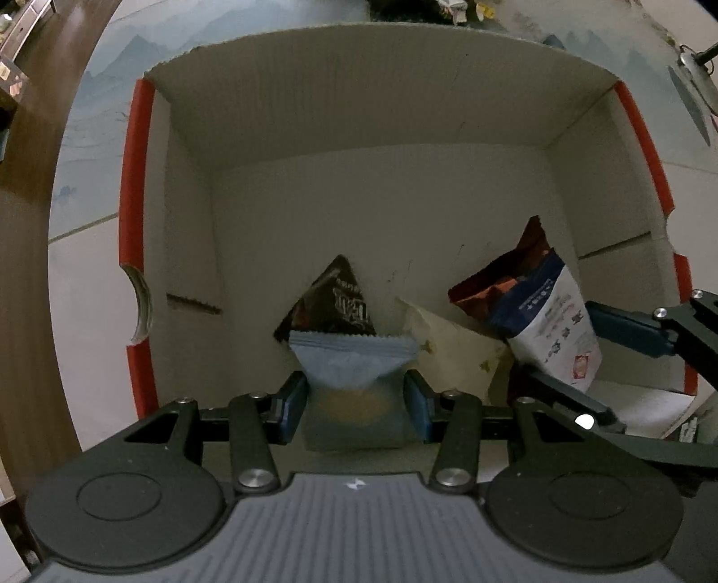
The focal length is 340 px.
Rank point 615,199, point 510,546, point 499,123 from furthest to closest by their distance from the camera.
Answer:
point 499,123 → point 615,199 → point 510,546

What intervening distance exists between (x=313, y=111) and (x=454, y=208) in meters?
0.11

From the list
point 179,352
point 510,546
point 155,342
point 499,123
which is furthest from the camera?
point 499,123

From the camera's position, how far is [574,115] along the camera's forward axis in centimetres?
17.8

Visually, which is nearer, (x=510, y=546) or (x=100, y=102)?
(x=510, y=546)

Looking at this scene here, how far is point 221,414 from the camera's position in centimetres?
9.3

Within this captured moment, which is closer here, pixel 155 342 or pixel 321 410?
pixel 155 342

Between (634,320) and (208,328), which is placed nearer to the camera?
(634,320)

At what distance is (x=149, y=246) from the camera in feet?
0.36

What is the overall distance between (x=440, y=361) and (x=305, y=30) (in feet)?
0.57

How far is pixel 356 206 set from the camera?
0.21m

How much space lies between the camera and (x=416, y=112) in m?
0.18

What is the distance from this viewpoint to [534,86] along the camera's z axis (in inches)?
6.10

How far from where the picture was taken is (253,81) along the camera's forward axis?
135mm

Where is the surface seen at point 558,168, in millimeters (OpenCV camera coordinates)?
(168, -108, 225)

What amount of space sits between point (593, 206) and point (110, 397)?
384 millimetres

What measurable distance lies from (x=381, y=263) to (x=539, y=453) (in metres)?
0.16

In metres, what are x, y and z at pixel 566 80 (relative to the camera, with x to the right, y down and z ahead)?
(0.131, -0.136, 0.143)

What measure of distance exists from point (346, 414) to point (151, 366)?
8.3 cm

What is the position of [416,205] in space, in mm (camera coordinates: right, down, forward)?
(41, -63, 217)

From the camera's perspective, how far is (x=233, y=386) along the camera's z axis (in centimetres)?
19.6

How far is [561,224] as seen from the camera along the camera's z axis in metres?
0.23

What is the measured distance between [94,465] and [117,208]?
22.4cm
